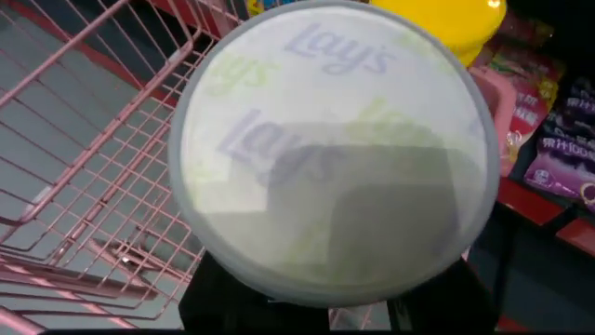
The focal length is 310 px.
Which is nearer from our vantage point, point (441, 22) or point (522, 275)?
point (441, 22)

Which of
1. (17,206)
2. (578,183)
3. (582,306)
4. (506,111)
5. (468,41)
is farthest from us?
(17,206)

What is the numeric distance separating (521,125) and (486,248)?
49.4 cm

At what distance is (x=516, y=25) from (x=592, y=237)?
0.377m

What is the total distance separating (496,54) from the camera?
520 millimetres

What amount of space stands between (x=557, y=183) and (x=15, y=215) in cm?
140.7

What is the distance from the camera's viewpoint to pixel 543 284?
0.789 meters

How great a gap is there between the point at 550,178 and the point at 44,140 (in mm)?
1481

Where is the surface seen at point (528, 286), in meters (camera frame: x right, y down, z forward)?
(0.610, 0.302, 0.786)

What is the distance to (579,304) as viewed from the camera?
0.772 m

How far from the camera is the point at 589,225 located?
0.427 metres

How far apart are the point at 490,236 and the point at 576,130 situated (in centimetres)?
44.8

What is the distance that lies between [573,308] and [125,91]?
160.2 centimetres

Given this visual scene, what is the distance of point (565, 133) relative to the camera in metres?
0.470

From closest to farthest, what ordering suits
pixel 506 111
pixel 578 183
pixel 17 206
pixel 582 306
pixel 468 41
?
pixel 468 41 < pixel 506 111 < pixel 578 183 < pixel 582 306 < pixel 17 206

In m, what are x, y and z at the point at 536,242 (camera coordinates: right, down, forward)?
(0.663, 0.197, 0.826)

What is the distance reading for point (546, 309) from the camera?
765 millimetres

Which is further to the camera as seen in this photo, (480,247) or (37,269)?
(480,247)

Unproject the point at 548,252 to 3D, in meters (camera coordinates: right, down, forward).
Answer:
(0.685, 0.222, 0.815)

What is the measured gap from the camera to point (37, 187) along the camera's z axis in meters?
1.023

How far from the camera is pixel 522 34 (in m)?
0.545

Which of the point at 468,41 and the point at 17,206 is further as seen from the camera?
the point at 17,206

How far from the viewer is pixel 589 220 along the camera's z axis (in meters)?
0.424
